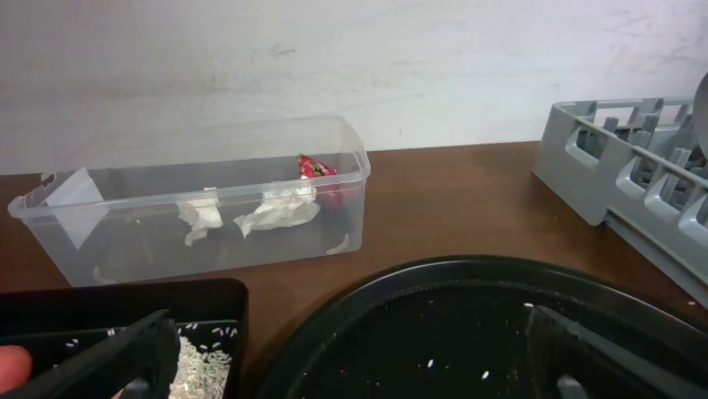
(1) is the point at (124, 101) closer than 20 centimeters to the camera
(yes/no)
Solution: No.
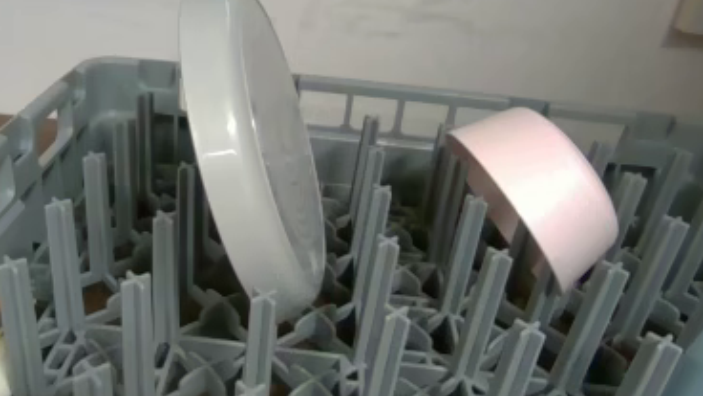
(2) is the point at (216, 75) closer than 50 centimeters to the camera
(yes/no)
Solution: Yes.
